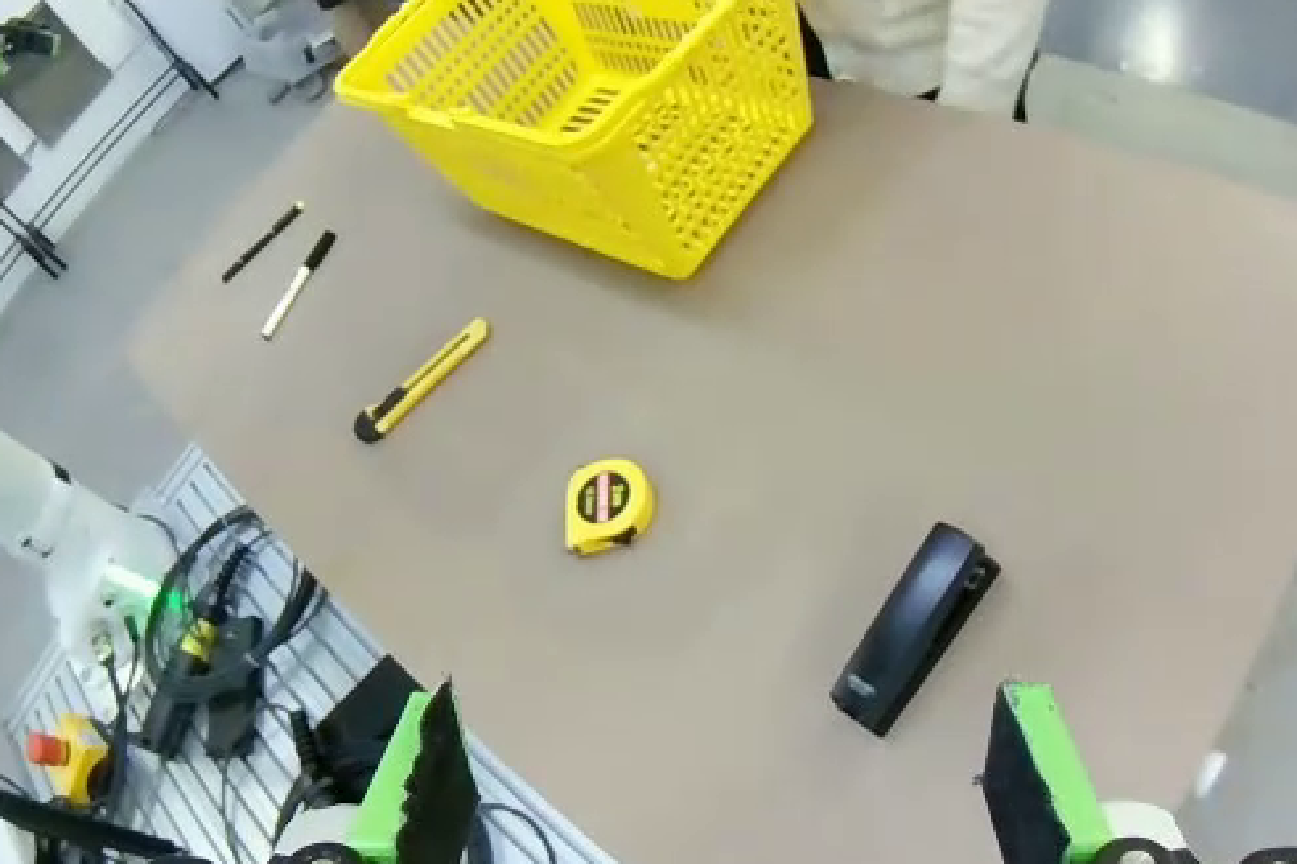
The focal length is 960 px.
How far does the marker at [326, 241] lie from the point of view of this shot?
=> It's about 96.0 cm away.
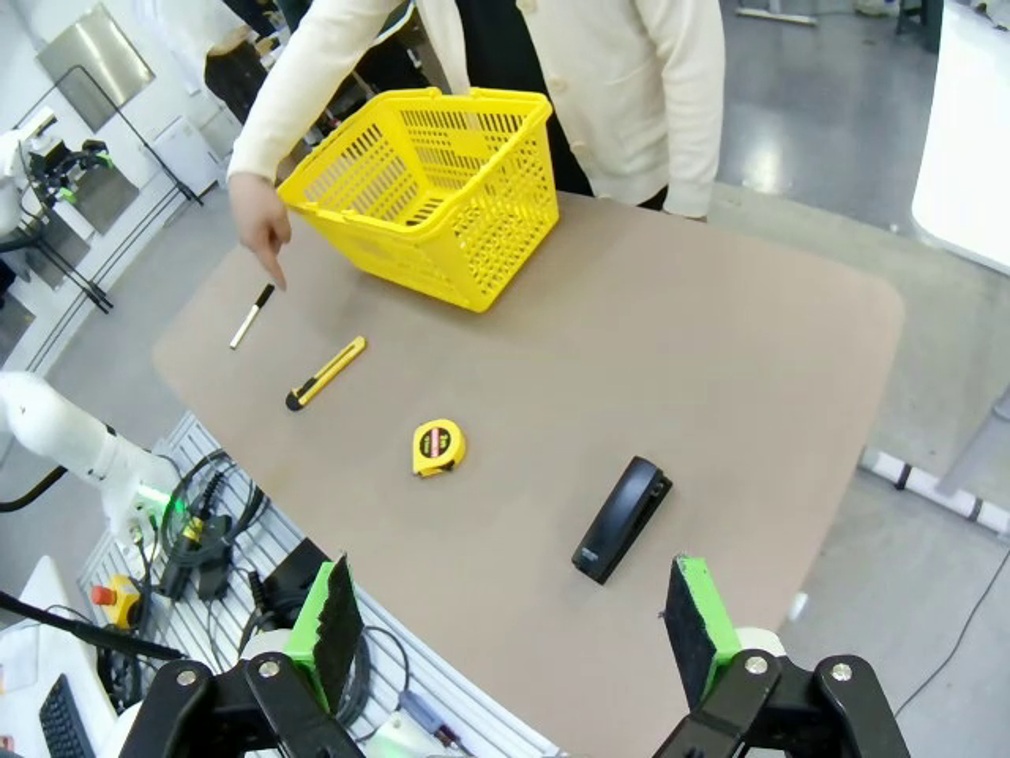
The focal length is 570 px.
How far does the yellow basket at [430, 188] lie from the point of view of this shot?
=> It's about 90.8 cm away.
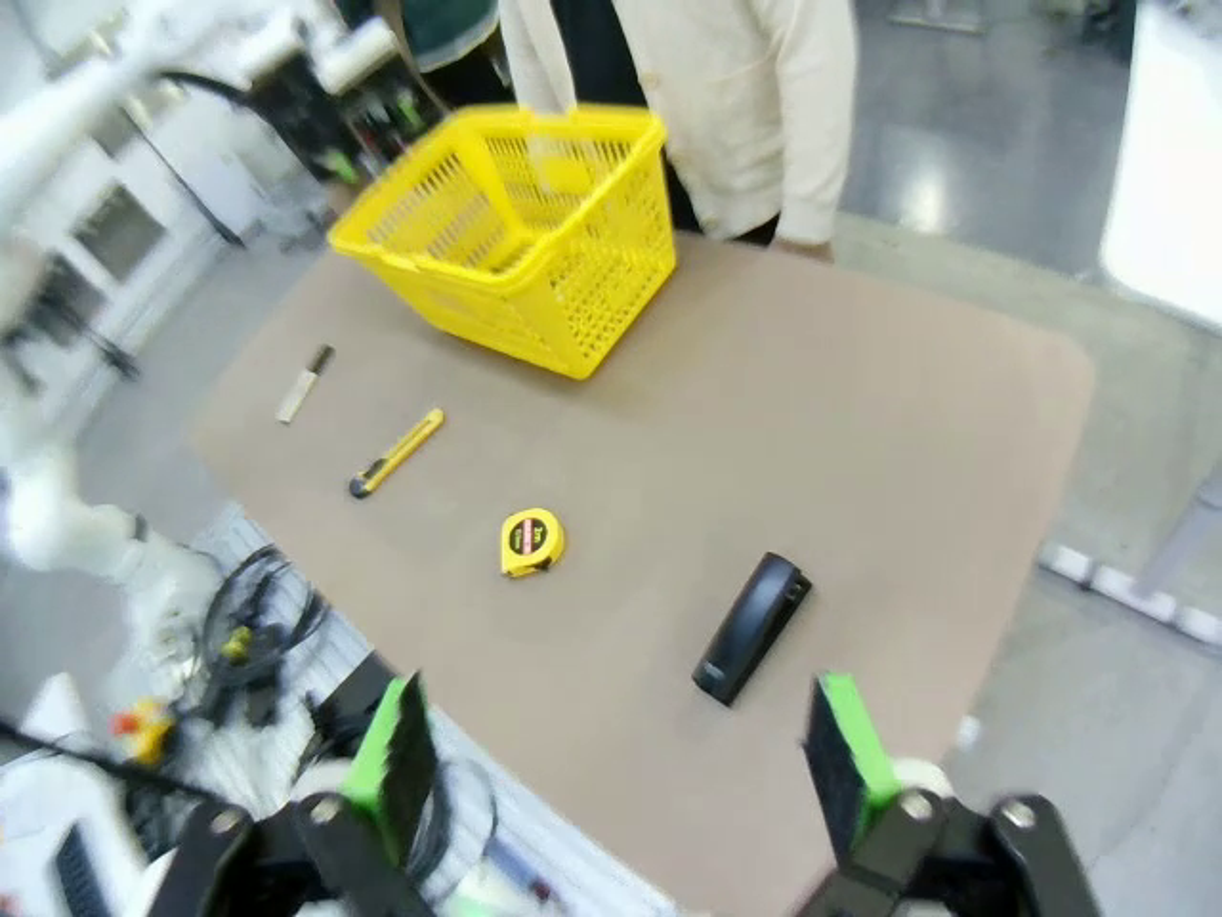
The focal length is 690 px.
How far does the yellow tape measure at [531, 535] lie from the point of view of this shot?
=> It's about 63.3 cm away.
